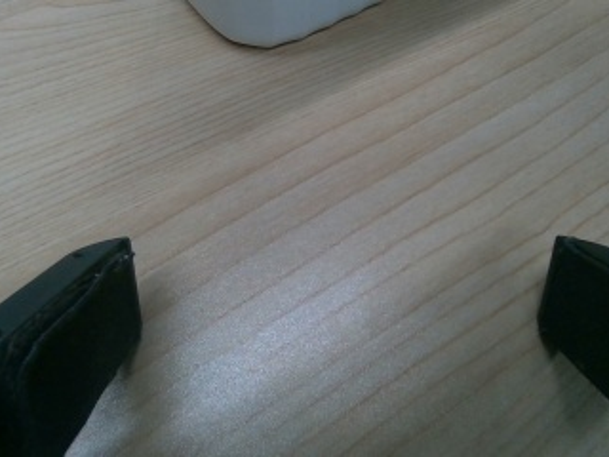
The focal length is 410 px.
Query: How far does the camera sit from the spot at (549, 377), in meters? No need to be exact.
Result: 0.10
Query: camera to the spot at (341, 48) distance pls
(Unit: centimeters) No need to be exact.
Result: 14
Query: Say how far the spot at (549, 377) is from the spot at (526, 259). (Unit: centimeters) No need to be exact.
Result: 3
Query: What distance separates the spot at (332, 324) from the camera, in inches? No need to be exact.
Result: 4
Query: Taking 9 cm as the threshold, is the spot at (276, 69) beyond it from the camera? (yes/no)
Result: Yes.
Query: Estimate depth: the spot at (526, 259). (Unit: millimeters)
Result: 108
